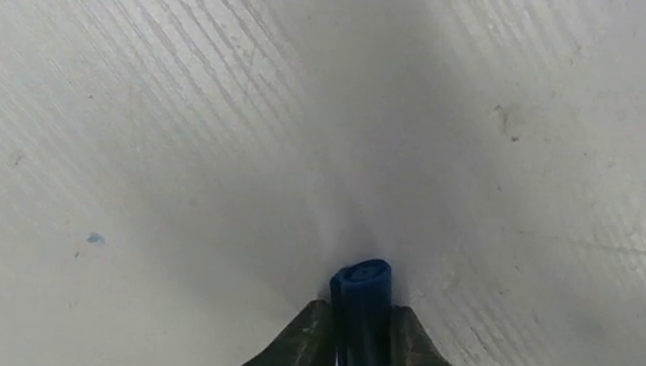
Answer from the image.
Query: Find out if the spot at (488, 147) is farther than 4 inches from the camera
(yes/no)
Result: Yes
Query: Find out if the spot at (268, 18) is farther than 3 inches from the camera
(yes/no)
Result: Yes
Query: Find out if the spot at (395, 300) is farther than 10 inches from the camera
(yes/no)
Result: No
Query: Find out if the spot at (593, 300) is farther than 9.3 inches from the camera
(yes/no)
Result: No
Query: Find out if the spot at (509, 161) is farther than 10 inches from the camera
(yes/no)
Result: No
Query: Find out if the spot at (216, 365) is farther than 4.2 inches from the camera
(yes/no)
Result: Yes
